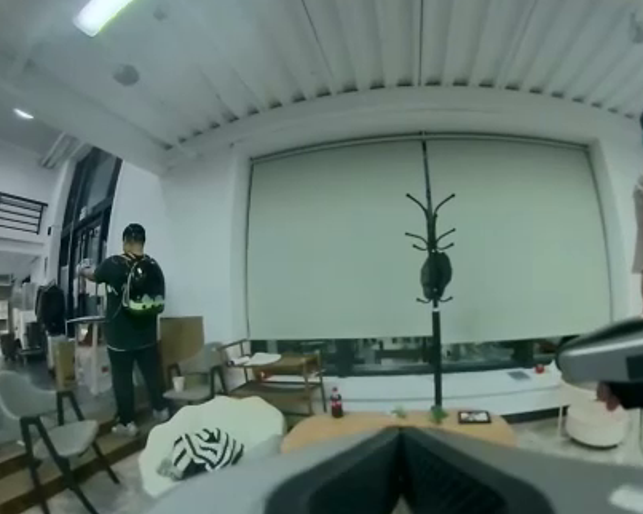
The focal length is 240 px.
1. What depth does the camera see the coat stand seen at column 436, row 289 at?
4.2 feet
2. Estimate the camera's range to the spot at pixel column 535, row 155.
5.2 feet
3. Give me the range from the camera to the spot at pixel column 329, row 342.
7.3 feet
4. Range to the spot at pixel column 554, row 444?
2.4 feet
5. How far off is the spot at pixel column 337, row 112 from whoever took this picture?
6.4 feet
